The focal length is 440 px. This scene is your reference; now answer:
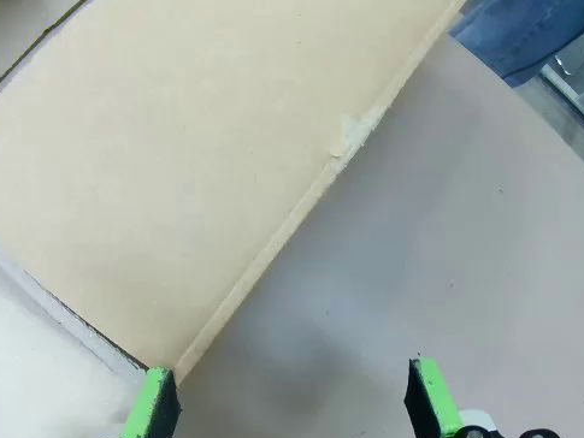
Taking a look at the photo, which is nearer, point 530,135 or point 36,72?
point 36,72

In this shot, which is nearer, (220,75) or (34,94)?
(34,94)

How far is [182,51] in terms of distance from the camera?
0.485 feet

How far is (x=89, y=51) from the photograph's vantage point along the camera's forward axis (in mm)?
136

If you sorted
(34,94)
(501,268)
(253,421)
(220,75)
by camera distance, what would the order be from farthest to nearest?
(501,268), (253,421), (220,75), (34,94)

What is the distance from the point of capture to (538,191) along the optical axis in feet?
1.007

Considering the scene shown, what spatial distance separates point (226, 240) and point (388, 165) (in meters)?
0.168

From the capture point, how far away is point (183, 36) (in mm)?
148

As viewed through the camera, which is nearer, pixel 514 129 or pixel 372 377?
pixel 372 377

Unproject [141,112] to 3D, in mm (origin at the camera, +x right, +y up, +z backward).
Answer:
(-52, 38, -142)

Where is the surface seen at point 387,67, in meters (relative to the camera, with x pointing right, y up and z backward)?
(0.041, 0.066, -0.179)

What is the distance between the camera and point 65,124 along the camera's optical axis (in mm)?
132

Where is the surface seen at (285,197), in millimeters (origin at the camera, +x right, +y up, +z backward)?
(-2, 8, -158)

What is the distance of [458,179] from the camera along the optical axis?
0.966 ft

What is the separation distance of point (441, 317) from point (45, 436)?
0.780ft

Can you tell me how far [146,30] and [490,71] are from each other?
11.41 inches

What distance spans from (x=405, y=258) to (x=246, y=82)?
0.167 meters

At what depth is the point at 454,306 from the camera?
273 mm

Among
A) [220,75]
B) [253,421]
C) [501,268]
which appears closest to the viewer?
[220,75]

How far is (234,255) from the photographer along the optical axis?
0.491 ft

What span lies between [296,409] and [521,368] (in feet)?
0.551

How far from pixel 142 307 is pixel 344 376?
155mm

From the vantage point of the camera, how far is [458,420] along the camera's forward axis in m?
0.099
